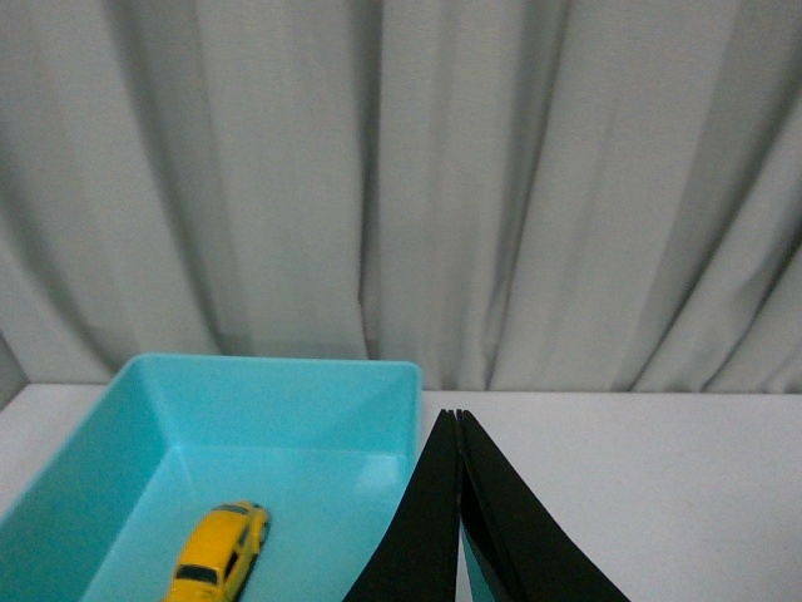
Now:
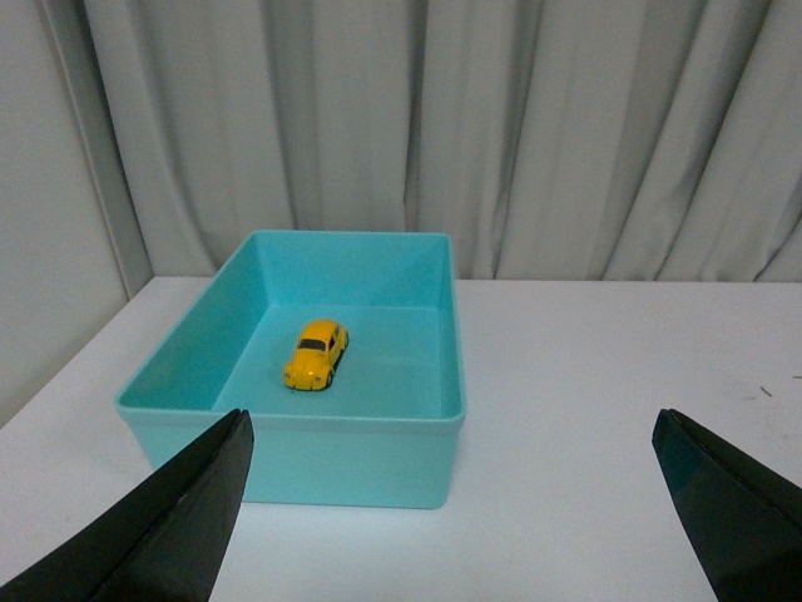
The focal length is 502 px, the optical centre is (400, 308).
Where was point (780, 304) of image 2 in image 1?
out of view
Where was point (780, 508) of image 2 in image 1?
on the gripper
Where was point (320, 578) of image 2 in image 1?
out of view
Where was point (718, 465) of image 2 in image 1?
on the gripper
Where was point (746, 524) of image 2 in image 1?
on the gripper
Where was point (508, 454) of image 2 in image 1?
hidden
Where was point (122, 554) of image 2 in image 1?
on the gripper
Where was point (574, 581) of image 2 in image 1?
out of view
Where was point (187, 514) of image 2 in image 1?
on the gripper
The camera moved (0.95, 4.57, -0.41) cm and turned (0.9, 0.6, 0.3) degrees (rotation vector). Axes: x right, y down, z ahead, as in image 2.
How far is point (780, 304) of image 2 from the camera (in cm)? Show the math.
Match in image 1: out of view, so can't triangulate
Estimated depth ≈ 66.3 cm
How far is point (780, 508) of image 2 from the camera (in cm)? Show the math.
Match in image 1: it moves with the camera, so can't triangulate
Estimated depth ≈ 7.2 cm
